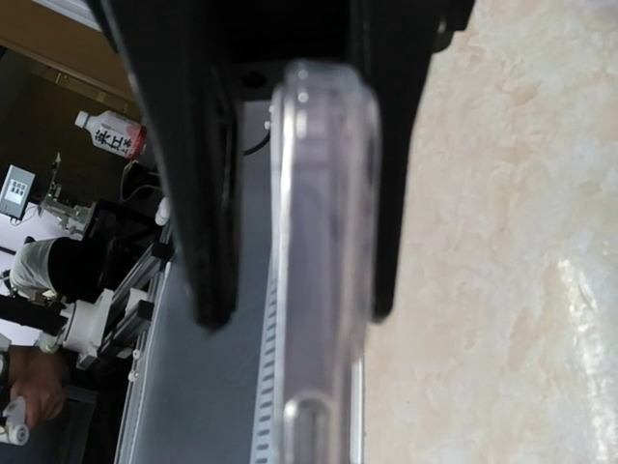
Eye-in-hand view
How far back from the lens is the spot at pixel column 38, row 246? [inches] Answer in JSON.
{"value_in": 121.5}

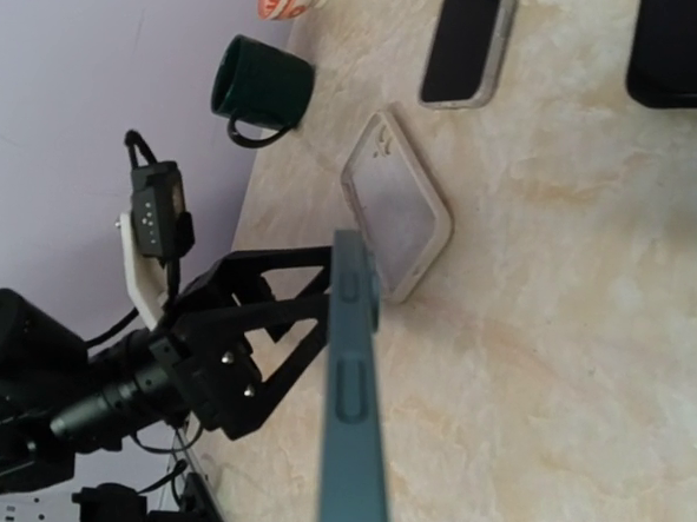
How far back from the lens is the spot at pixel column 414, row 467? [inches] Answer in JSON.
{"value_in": 13.8}

